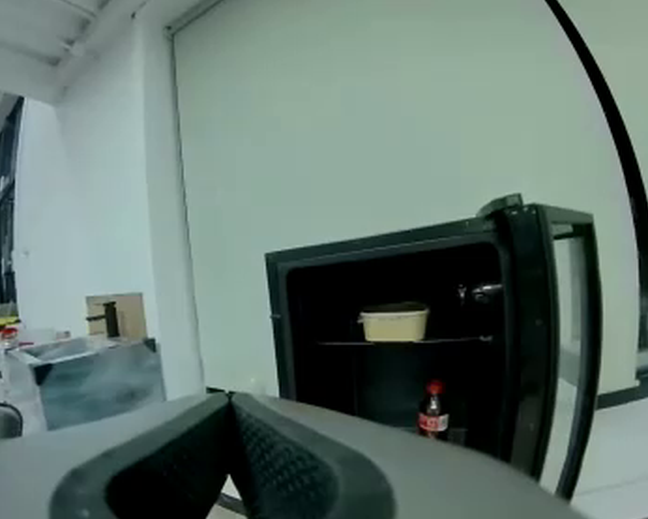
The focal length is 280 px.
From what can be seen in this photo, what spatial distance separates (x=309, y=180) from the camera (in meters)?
1.074

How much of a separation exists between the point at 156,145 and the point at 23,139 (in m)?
2.591

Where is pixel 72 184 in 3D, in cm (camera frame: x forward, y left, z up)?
(134.4, 162.5, 52.7)

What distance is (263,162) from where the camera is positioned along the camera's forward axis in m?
1.138

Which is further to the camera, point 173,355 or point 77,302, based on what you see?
point 77,302

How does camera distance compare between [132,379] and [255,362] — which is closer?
[132,379]

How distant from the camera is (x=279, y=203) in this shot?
3.645 feet

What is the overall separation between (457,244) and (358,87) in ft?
2.888

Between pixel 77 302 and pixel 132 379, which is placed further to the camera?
pixel 77 302

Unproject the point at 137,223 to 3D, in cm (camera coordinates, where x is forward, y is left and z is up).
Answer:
(110.8, 84.8, 17.3)

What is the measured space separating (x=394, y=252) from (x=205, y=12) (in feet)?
6.026

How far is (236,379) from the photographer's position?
115.7 cm

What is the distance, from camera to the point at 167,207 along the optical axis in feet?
3.890

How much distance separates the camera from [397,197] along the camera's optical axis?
0.983m

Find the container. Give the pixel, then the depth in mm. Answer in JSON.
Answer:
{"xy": [394, 323], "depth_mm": 485}

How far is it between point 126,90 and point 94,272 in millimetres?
1079

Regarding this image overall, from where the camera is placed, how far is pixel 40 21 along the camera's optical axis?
0.973m

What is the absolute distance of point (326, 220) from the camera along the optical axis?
3.457 ft
